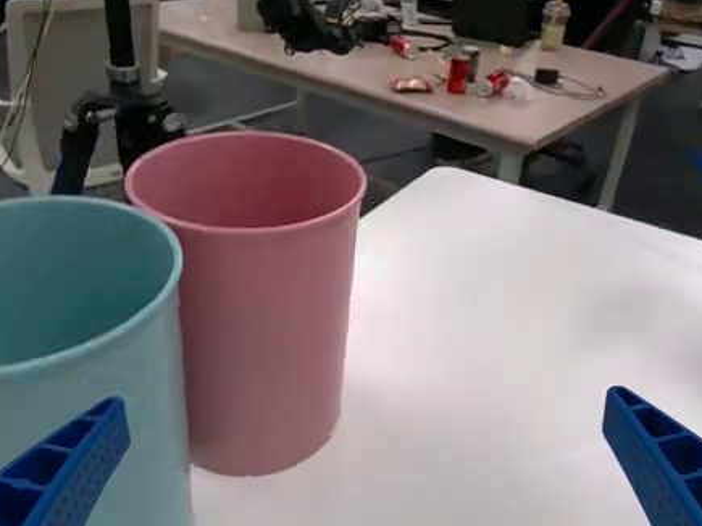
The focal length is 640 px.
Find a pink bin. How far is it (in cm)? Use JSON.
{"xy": [268, 246], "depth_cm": 38.3}
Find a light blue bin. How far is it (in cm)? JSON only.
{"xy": [68, 305], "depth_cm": 41.6}
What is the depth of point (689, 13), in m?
3.30
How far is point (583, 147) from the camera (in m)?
3.45
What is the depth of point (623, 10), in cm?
257.6
